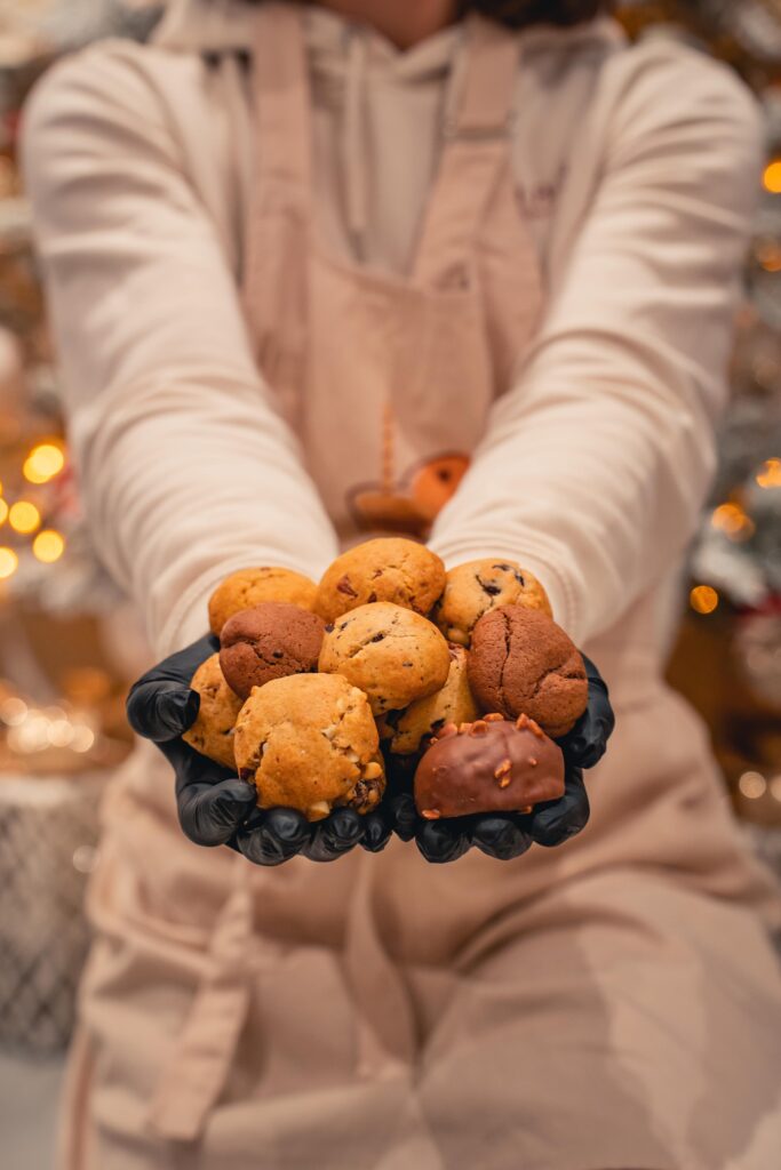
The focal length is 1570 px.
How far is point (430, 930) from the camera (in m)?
0.836
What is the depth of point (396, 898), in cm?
84.1
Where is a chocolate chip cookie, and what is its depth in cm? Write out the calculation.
Location: (387, 654)
Endpoints: (326, 635), (446, 673)
Span in pixels = √((446 - 326)² + (673 - 635)²) = 126 px
Real span ≈ 4.8 cm
Distance = focal length × real span / span in pixels = 1570 × 4.8 / 126 = 59.8 cm
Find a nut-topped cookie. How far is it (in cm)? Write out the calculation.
Location: (310, 745)
Endpoints: (246, 702), (382, 794)
Span in pixels = √((382 - 246)² + (794 - 702)²) = 164 px
Real span ≈ 6.1 cm
Distance = focal length × real span / span in pixels = 1570 × 6.1 / 164 = 58.4 cm
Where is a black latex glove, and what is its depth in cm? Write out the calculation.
Location: (224, 788)
Endpoints: (130, 690), (334, 859)
Span in pixels = √((334 - 130)² + (859 - 690)²) = 265 px
Real span ≈ 10.0 cm
Distance = focal length × real span / span in pixels = 1570 × 10.0 / 265 = 59.2 cm
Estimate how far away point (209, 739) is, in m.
0.629
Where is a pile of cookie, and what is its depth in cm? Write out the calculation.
Location: (389, 682)
Endpoints: (196, 675), (586, 689)
Span in pixels = √((586 - 196)² + (689 - 675)²) = 390 px
Real span ≈ 15.1 cm
Distance = focal length × real span / span in pixels = 1570 × 15.1 / 390 = 60.8 cm
